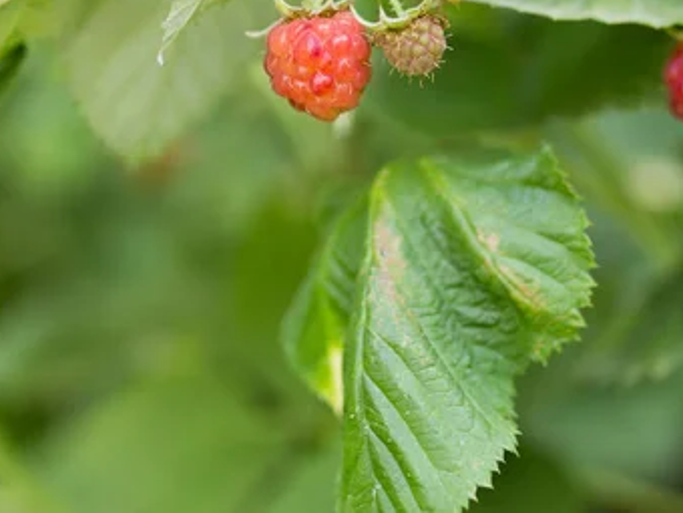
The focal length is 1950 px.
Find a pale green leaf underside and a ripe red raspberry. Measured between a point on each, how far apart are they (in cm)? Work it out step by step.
Pale green leaf underside: pixel (143, 9), depth ≈ 37.4 cm
Ripe red raspberry: pixel (320, 63), depth ≈ 32.9 cm
Difference in the image plane ≈ 3.7 cm
Depth difference = 37.4 - 32.9 = 4.5 cm
Straight-line distance = √(difference in the image plane² + depth difference²) = √(3.7² + 4.5²) = 5.8 cm
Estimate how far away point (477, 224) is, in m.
0.355
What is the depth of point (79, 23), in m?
0.379
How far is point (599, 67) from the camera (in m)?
0.412
